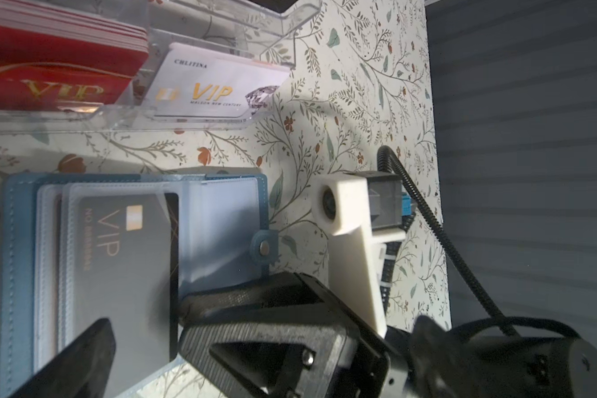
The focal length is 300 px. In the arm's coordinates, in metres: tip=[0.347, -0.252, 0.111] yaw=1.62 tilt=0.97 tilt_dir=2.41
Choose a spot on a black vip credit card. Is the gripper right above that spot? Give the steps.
Black vip credit card: pixel (129, 264)
Where the gripper would land: (137, 290)
Offset right in the image ≈ -0.005 m
Offset up in the image ≈ 0.012 m
Image right, in the arm's axes = (cos(yaw), sin(yaw)) = (cos(1.62), sin(1.62)) = (-0.049, 0.999)
Image up, in the arm's axes = (-sin(yaw), cos(yaw)) = (-0.999, -0.049)
Move = offset right × image right + offset up × image up = -0.005 × (-0.049, 0.999) + 0.012 × (-0.999, -0.049) = (-0.012, -0.006) m
Target = tip + move = (0.347, -0.252) + (-0.012, -0.006) = (0.335, -0.258) m
Distance to move = √((-0.012)² + (-0.006)²) = 0.013 m
Lined up (within 0.02 m)? 0.013 < 0.02, so yes
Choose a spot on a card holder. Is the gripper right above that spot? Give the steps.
Card holder: pixel (18, 264)
Where the gripper would land: (137, 290)
Offset right in the image ≈ -0.049 m
Offset up in the image ≈ 0.017 m
Image right, in the arm's axes = (cos(yaw), sin(yaw)) = (cos(1.62), sin(1.62)) = (-0.049, 0.999)
Image up, in the arm's axes = (-sin(yaw), cos(yaw)) = (-0.999, -0.049)
Move = offset right × image right + offset up × image up = -0.049 × (-0.049, 0.999) + 0.017 × (-0.999, -0.049) = (-0.015, -0.050) m
Target = tip + move = (0.347, -0.252) + (-0.015, -0.050) = (0.332, -0.302) m
Distance to move = √((-0.015)² + (-0.050)²) = 0.052 m
Lined up (within 0.02 m)? 0.052 ≥ 0.02, so no
